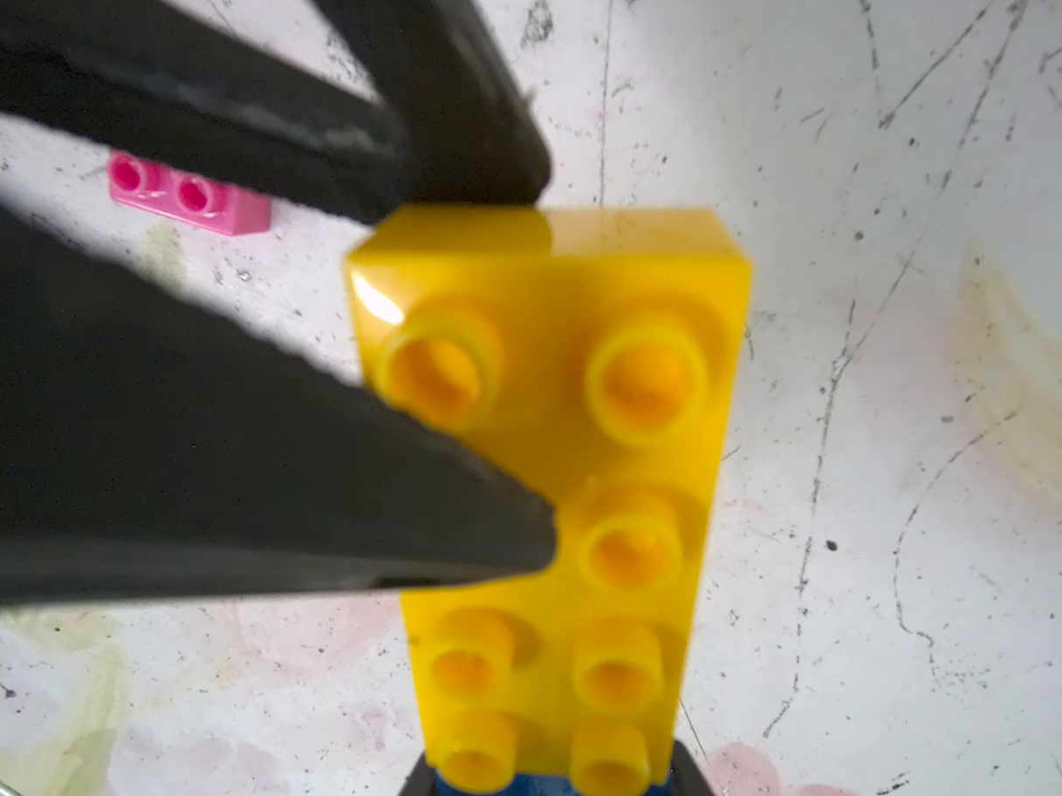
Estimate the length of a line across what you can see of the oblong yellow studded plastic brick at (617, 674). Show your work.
True size ≈ 1.1 cm
Edges: (613, 617), (621, 715)
Size in the image = √((621 − 613)² + (715 − 617)²) = 98 px
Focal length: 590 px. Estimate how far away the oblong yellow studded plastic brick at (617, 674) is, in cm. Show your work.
Depth = focal length × true size ÷ size in the image = 590 × 1.1 ÷ 98 = 6.6 cm
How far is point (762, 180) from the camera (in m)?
0.158
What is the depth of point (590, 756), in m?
0.069
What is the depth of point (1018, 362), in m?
0.173
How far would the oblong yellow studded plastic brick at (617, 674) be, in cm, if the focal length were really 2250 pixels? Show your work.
Depth = focal length × true size ÷ size in the image = 2250 × 1.1 ÷ 98 = 25.3 cm
